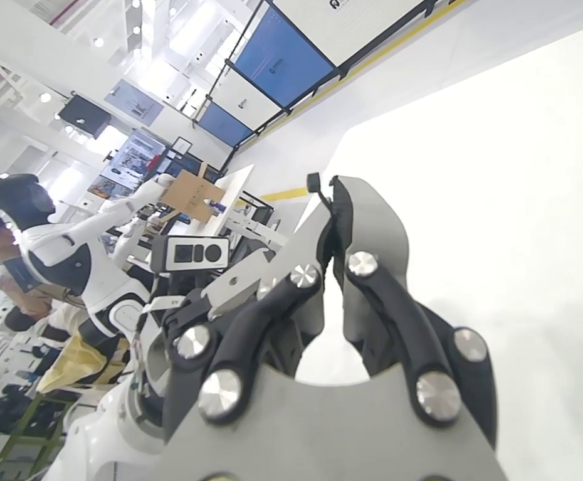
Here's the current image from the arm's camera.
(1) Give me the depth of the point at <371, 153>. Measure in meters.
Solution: The camera is 0.566m from the point at <371, 153>.
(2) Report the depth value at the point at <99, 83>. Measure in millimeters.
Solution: About 4108mm from the camera.
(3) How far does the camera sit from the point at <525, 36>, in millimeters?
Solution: That's 1152mm.
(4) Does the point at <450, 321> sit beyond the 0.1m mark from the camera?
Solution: yes
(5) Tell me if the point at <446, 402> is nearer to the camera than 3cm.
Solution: no
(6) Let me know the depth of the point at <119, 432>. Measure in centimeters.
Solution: 26.5cm or so.
